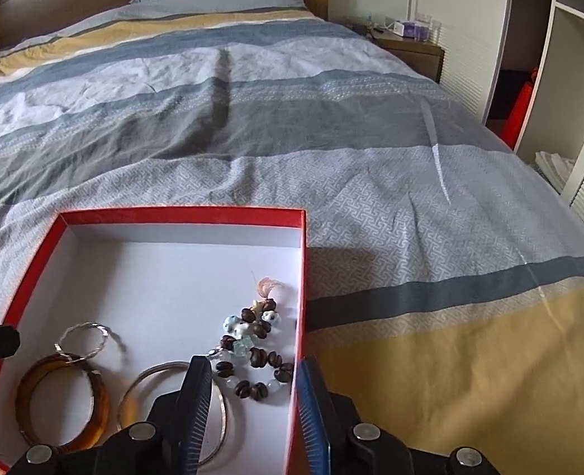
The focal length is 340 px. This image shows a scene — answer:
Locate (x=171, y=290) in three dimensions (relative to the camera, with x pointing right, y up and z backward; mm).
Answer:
(-86, -37, -236)

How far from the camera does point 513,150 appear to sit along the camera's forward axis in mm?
1183

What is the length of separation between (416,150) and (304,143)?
4.99 inches

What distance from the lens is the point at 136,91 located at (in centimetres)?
53.2

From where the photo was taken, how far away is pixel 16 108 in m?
0.588

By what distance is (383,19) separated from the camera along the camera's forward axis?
5.239ft

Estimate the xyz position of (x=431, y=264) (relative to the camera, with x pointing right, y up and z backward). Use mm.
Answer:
(106, -18, -247)

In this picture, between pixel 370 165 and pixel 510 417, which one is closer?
pixel 510 417

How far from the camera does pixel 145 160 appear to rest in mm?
322

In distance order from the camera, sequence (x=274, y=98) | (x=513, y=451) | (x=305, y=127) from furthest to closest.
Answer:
(x=274, y=98) > (x=305, y=127) > (x=513, y=451)

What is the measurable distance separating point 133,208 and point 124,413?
0.485 ft

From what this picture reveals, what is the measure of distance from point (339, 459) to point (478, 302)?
0.663 feet

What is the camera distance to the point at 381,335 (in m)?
0.207

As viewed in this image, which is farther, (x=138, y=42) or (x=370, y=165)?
(x=138, y=42)

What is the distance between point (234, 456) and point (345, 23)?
192.8 centimetres

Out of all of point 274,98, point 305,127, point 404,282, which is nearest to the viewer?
point 404,282

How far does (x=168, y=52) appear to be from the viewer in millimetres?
754

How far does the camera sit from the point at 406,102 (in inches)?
18.17

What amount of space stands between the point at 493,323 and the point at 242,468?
0.193 m

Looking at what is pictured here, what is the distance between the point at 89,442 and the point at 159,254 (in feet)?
0.496

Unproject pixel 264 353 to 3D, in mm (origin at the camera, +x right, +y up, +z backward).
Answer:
(-16, -68, -194)

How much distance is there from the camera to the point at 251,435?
0.560 feet

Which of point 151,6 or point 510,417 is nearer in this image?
point 510,417
